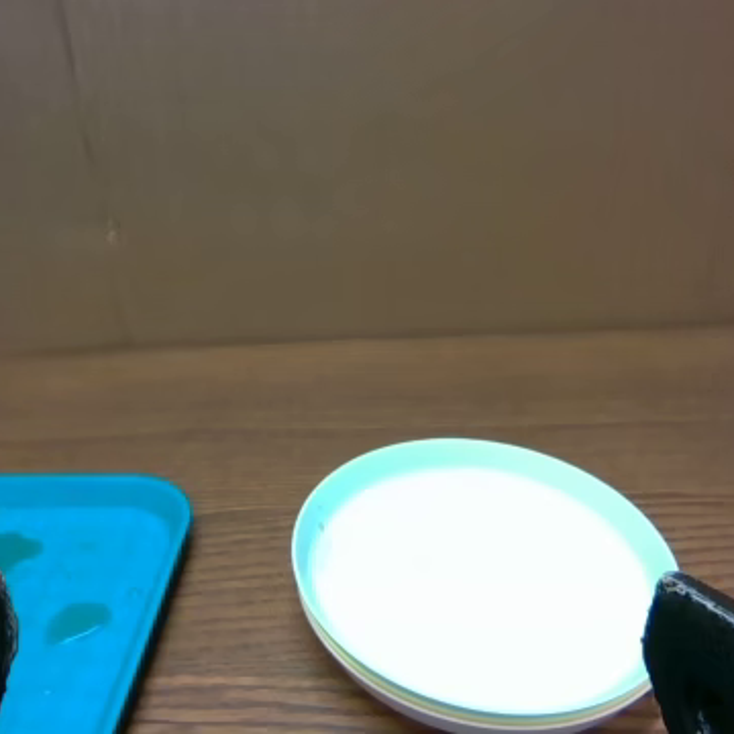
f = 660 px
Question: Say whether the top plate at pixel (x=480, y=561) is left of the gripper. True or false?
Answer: false

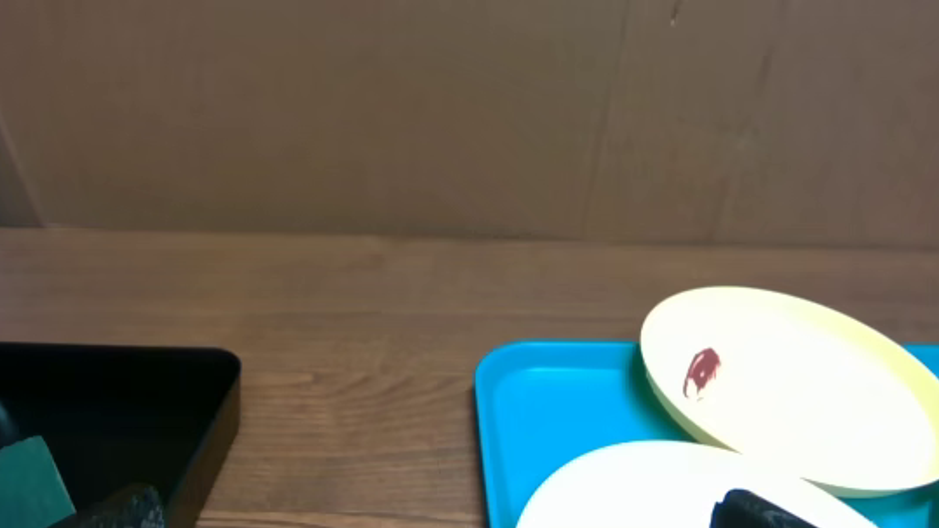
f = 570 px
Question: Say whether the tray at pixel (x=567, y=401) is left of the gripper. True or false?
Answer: false

